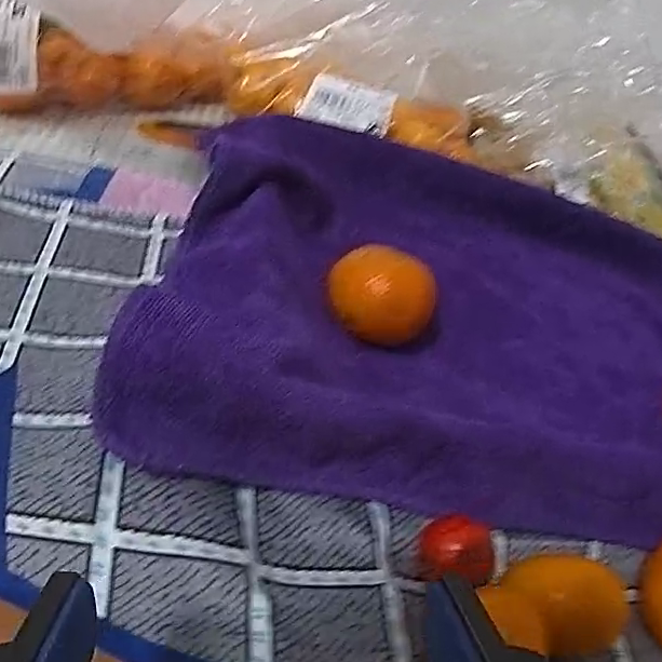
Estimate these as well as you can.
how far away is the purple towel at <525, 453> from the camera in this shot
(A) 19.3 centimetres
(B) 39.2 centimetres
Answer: (A) 19.3 centimetres
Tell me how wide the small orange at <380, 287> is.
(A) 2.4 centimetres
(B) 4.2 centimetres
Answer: (B) 4.2 centimetres
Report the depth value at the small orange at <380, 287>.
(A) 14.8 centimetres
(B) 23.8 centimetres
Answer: (B) 23.8 centimetres
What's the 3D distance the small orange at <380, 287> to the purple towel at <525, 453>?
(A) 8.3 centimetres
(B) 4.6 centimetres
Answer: (A) 8.3 centimetres
